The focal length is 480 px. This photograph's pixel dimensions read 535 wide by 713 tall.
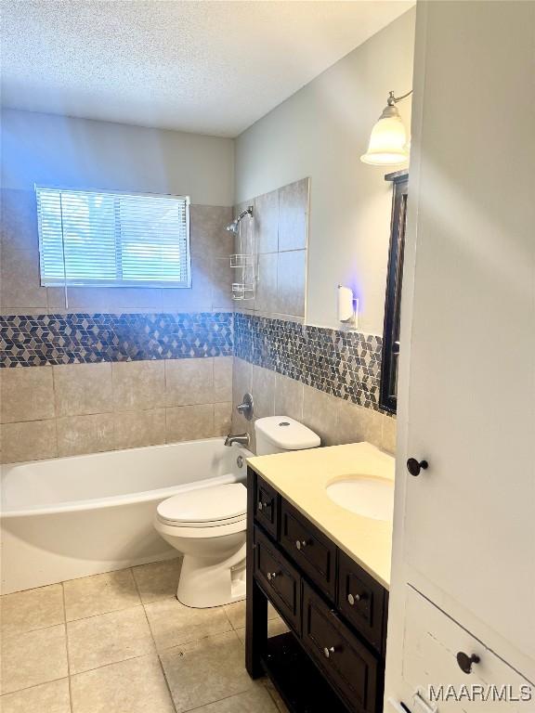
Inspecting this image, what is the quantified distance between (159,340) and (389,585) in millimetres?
2480

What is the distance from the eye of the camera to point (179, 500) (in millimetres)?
2455

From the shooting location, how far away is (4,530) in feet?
8.07

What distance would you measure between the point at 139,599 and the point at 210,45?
102 inches

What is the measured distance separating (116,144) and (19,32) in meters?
1.10

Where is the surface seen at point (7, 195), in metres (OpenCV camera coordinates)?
(-1.51, -0.94, 2.82)

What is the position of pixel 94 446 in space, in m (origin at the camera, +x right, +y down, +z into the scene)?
(-1.15, 0.59, 3.21)

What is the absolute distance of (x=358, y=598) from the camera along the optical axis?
4.04 ft

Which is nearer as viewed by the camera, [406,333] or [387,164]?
[406,333]

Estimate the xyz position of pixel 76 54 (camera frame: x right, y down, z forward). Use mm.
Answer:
(-824, -1305, 2092)

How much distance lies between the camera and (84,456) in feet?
10.3

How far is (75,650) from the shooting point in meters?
2.11

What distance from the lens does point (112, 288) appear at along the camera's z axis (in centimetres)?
311

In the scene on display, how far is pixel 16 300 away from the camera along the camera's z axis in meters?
2.90

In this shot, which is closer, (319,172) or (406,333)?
(406,333)

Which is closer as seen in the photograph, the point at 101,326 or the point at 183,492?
the point at 183,492

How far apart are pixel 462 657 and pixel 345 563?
445 millimetres

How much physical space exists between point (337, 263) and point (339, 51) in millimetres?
868

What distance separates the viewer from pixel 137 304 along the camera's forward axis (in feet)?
10.5

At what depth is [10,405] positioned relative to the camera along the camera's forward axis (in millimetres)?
2953

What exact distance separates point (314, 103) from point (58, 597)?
2.77 metres

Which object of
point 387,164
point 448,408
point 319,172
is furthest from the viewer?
point 319,172

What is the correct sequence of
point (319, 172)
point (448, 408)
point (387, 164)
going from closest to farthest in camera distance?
point (448, 408) → point (387, 164) → point (319, 172)
